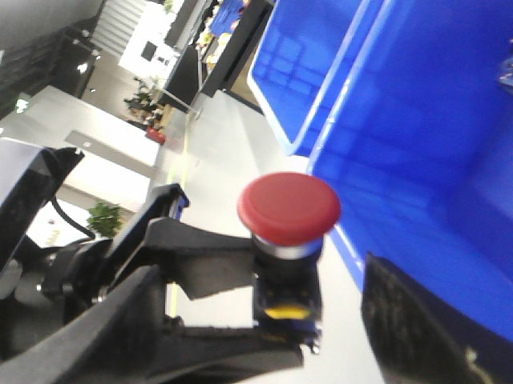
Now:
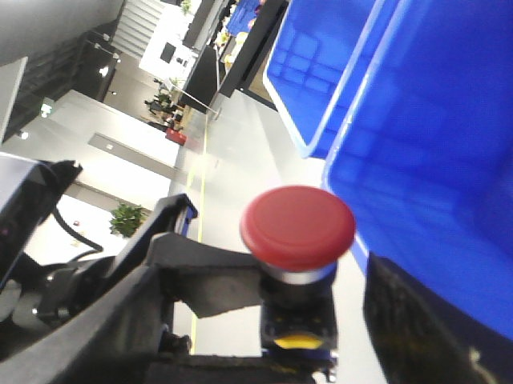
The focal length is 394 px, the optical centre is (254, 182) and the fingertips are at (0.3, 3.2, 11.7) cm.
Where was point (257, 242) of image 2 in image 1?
[253, 220]
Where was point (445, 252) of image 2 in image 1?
[420, 244]
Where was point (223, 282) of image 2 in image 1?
[216, 263]
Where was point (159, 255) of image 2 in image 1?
[156, 238]
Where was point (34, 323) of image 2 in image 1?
[37, 299]
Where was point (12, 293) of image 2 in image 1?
[13, 272]
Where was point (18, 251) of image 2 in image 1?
[23, 232]
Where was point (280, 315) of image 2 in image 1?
[271, 289]
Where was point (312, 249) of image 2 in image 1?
[302, 225]
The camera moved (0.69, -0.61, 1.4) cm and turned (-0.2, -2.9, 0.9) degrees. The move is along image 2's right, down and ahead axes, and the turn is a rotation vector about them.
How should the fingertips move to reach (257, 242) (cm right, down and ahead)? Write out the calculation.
Same point in image 1: (253, 220)
Lens distortion: small
With the camera's turn undone = (253, 220) rotated by (0.2, 2.9, -0.9) degrees = (274, 219)
Shift in y = 219 - 242 = -23 px
Pixels from centre = 219 - 182 = 37 px
Depth = (focal length * move down - pixels from centre * move ahead) / shift = (394 * (-0.61) - 37 * 1.4) / (-23) = (-240.34 - 51.8) / (-23) = -292.14 / (-23) = 12.7 cm
Right of the camera = (x - centre x) * depth / focal length = (257 - 254) * 12.7 / 394 = 0.1 cm
Down from the camera = (y - centre y) * depth / focal length = (242 - 182) * 12.7 / 394 = 1.9 cm
From the fingertips = (right, down, depth) - fingertips = (0.1, 1.9, 12.7) - (0.3, 3.2, 11.7) = (-0.2, -1.3, 1.0) cm
Between the fingers? maybe
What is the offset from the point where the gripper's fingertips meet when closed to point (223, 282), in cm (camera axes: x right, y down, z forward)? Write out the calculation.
Same point in image 1: (216, 263)
Lens distortion: small
With the camera's turn undone = (216, 263) rotated by (0.2, 2.9, -0.9) degrees = (237, 262)
Shift in y = 262 - 282 = -20 px
Pixels from centre = 262 - 182 = 80 px
Depth = (focal length * move down - pixels from centre * move ahead) / shift = (394 * (-0.61) - 80 * 1.4) / (-20) = (-240.34 - 112) / (-20) = -352.34 / (-20) = 17.6 cm
Right of the camera = (x - centre x) * depth / focal length = (223 - 254) * 17.6 / 394 = -1.4 cm
Down from the camera = (y - centre y) * depth / focal length = (282 - 182) * 17.6 / 394 = 4.5 cm
From the fingertips = (right, down, depth) - fingertips = (-1.4, 4.5, 17.6) - (0.3, 3.2, 11.7) = (-1.7, 1.3, 5.9) cm
Between the fingers? no
